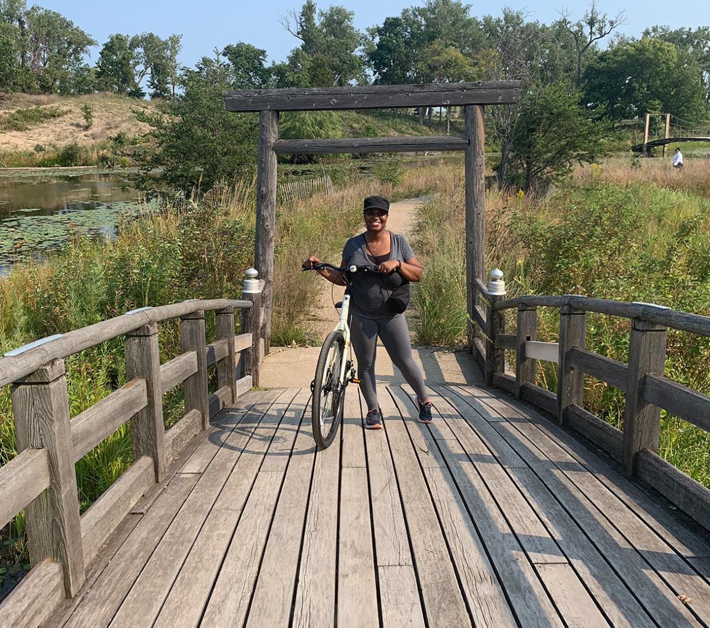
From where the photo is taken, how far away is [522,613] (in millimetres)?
2264

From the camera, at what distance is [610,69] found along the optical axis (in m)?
61.4

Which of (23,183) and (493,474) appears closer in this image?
(493,474)

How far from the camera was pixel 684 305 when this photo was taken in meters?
5.69

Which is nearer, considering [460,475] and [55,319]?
[460,475]

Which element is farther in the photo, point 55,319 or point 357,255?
point 55,319

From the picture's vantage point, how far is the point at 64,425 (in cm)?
236

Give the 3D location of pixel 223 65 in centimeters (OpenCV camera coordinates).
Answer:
(-360, -678, 1762)

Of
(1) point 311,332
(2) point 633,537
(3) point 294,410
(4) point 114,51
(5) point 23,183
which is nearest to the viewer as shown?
(2) point 633,537

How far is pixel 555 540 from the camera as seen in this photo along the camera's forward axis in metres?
2.79

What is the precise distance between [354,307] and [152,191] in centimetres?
1398

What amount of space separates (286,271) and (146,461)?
19.6ft

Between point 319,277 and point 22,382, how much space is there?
8253mm

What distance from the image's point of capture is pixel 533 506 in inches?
123

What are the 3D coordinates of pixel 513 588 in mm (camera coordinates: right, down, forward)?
(596, 1028, 2418)

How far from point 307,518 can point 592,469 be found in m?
1.67

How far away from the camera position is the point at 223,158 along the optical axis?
15211 millimetres

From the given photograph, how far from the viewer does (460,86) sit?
7000 mm

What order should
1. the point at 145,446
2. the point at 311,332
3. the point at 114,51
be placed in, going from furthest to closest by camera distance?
1. the point at 114,51
2. the point at 311,332
3. the point at 145,446

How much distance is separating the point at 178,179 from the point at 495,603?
1453cm

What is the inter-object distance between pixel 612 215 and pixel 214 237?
5061mm

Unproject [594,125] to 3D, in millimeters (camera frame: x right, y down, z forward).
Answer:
(6284, -4940, 16922)

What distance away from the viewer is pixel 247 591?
7.89ft
